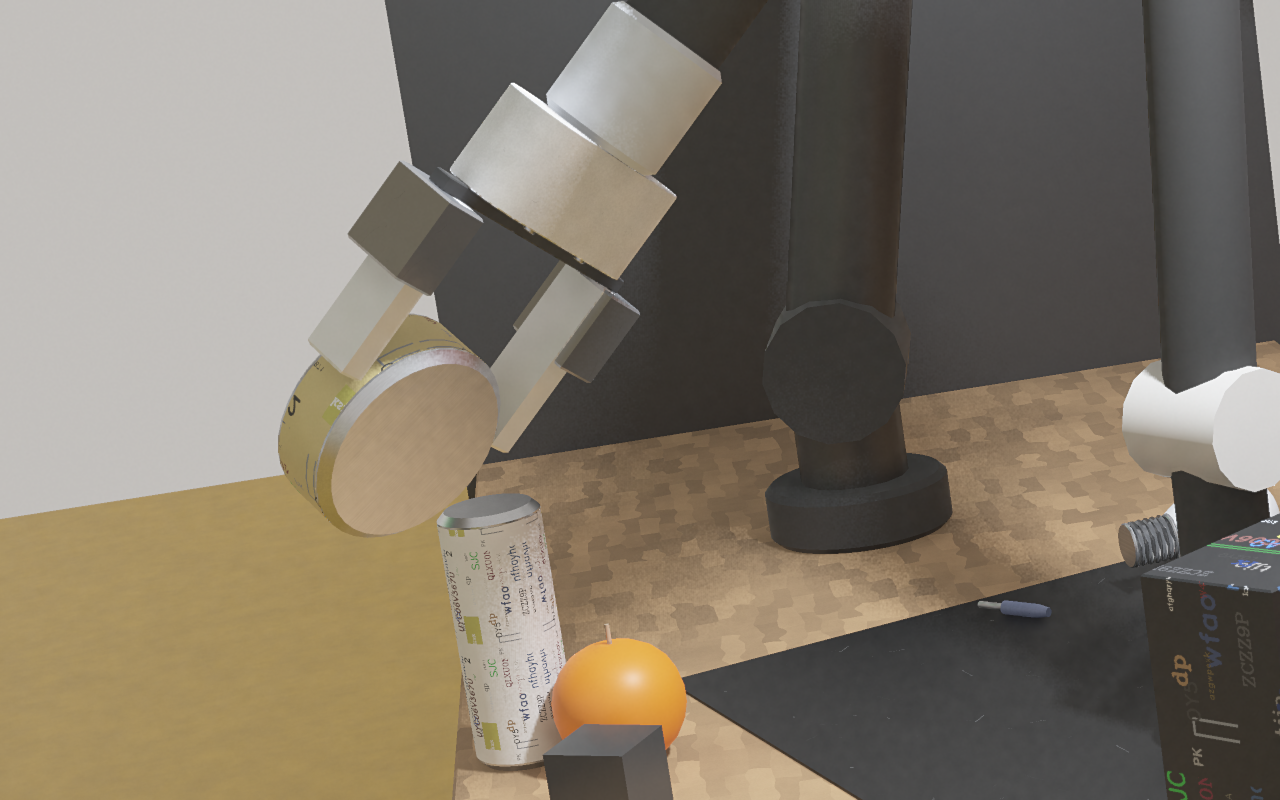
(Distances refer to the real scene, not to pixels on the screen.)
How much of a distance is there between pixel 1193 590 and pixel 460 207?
1.011 feet

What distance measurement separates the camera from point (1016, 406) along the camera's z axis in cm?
216.9

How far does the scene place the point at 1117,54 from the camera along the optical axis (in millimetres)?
2204

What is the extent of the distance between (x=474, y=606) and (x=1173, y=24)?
0.454 m

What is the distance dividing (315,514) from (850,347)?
3884 millimetres

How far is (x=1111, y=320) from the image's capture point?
2244 mm

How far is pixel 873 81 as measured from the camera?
71.21 inches

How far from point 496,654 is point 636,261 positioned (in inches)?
29.05

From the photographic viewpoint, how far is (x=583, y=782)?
1.418 meters

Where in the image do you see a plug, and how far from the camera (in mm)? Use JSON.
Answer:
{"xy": [1018, 608], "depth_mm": 1660}

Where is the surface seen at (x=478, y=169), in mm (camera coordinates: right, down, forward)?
(-60, -85, 1119)

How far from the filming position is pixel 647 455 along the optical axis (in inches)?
86.43

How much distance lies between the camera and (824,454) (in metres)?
1.864

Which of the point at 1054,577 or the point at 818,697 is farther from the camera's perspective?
the point at 1054,577

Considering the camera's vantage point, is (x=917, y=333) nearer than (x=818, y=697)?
No

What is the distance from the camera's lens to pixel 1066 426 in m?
2.086

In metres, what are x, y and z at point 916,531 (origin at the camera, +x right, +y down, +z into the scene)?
(0.169, 0.080, 1.853)

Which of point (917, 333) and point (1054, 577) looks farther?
point (917, 333)
